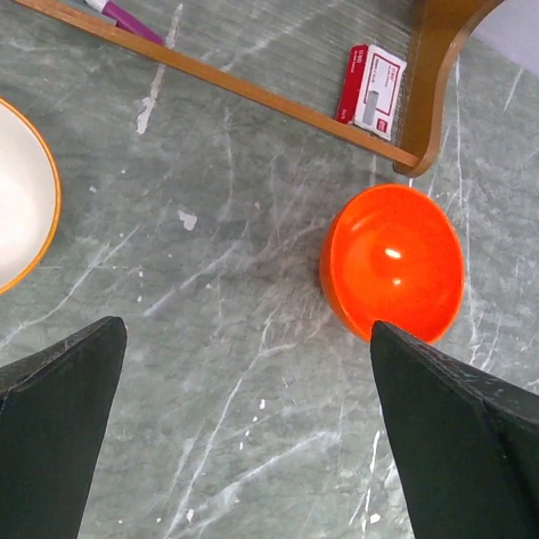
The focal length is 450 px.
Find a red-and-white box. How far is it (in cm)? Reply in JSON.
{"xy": [374, 74], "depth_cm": 34.5}
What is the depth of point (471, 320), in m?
0.39
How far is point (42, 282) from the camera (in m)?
0.26
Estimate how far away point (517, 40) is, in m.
0.44
